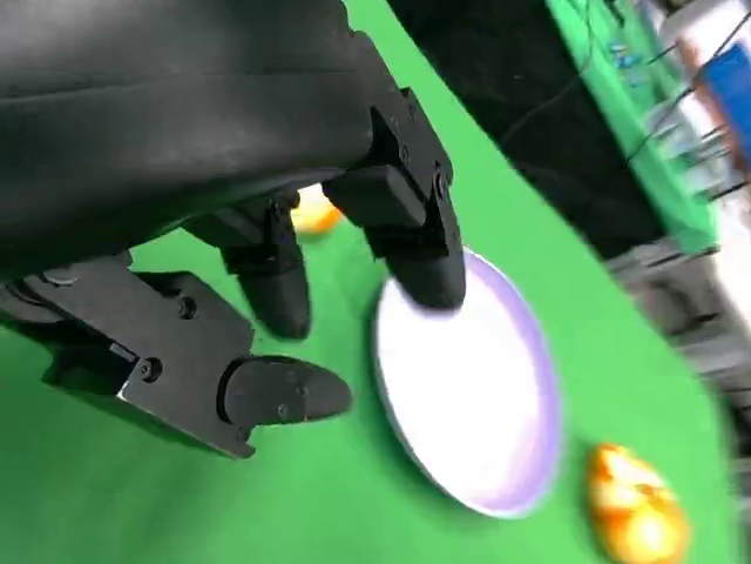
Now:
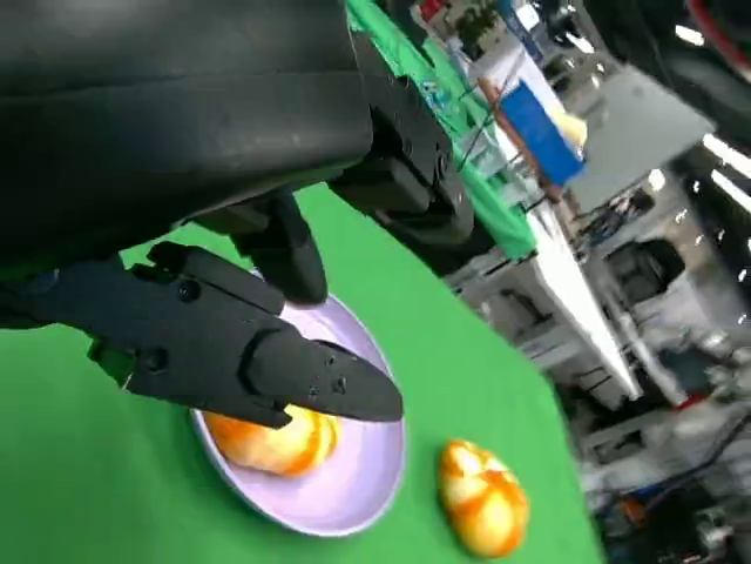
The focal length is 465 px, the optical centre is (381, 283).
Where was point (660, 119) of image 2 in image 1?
out of view
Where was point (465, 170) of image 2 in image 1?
[645, 149]
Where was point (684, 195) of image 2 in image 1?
out of view
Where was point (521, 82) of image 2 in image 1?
[734, 44]
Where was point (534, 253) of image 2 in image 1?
[712, 249]
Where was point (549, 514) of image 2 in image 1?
[698, 542]
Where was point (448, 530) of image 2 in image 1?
[592, 537]
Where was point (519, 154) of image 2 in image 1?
[713, 132]
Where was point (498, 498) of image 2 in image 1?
[650, 515]
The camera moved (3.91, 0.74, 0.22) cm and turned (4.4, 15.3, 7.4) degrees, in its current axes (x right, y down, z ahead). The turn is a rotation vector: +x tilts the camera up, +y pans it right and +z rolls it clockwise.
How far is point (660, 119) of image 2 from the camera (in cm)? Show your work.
Same point in image 1: out of view, so can't triangulate
Depth ≈ 115.5 cm
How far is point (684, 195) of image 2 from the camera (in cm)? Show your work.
Same point in image 1: out of view, so can't triangulate
Depth ≈ 418.8 cm
